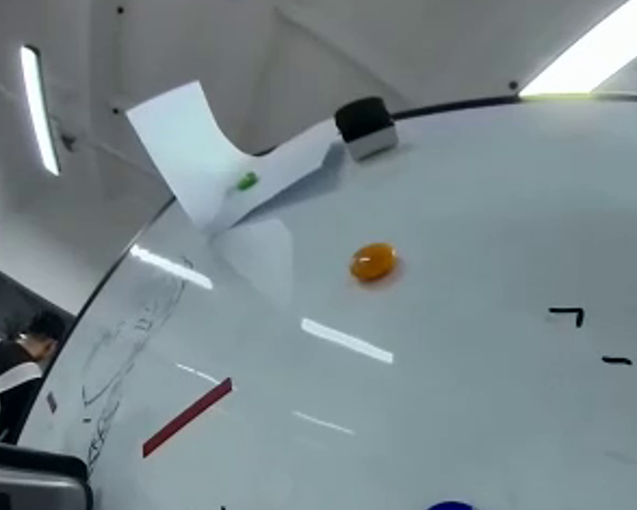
Q: Is it the case that the spot at (560, 139) is closer to the camera than the orange magnet near (375, 263)? Write 1 for yes and 0 for no.
A: 0
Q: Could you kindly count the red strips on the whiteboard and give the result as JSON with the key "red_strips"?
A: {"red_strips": 1}
Q: Tell me the distance between the orange magnet near (375, 263) and the spot at (616, 309). (in centimeters)
A: 13.3 centimeters.
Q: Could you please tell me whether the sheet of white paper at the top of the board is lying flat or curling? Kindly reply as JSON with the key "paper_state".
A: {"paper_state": "curling"}
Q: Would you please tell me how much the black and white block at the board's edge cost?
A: I'm sorry, but the photo can't show how much that block cost.
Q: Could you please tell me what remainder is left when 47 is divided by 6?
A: A remainder of 5
